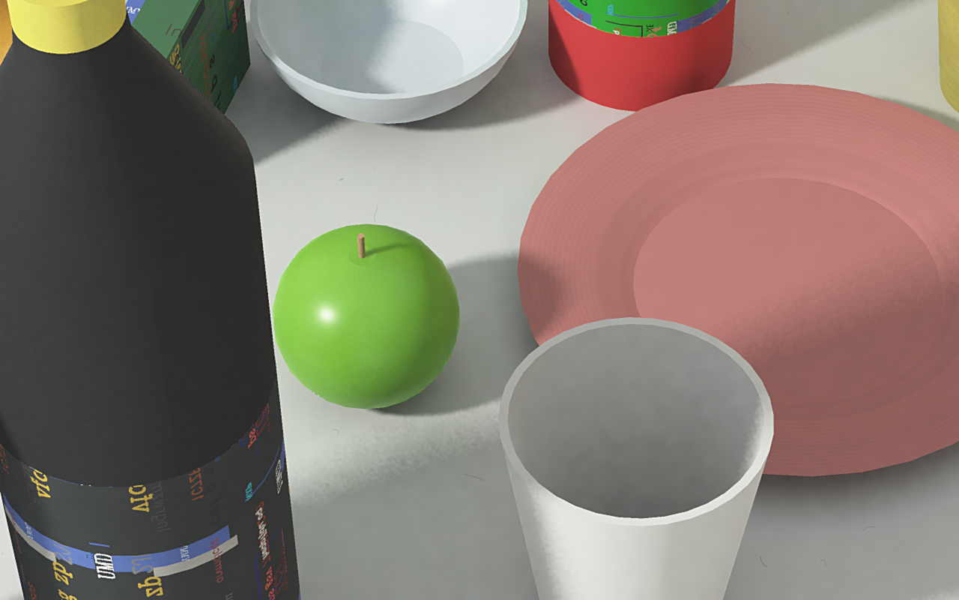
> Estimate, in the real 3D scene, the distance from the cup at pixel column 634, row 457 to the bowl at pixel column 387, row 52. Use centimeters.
26.4
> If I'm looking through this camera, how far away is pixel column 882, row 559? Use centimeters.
98.4
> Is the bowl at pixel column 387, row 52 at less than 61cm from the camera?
no
